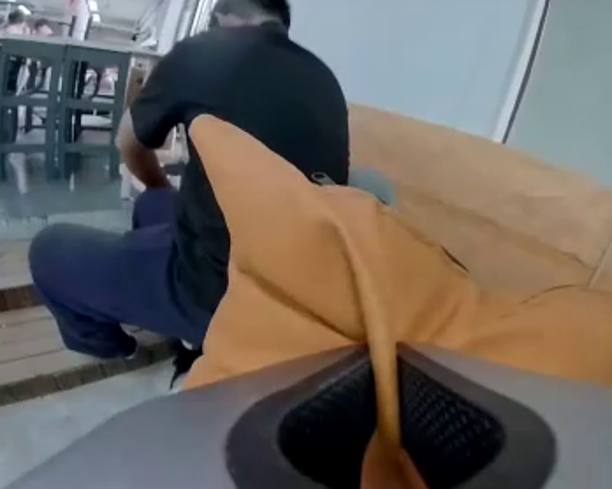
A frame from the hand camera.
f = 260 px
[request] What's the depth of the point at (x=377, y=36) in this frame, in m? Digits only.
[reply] 0.827
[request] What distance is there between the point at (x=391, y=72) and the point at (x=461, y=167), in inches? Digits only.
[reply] 18.6
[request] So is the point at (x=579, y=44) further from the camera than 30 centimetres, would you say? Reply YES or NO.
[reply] YES.
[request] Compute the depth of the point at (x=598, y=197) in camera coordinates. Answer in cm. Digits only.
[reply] 39.2
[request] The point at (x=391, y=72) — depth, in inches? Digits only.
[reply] 32.2
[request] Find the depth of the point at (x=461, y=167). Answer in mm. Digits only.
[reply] 656
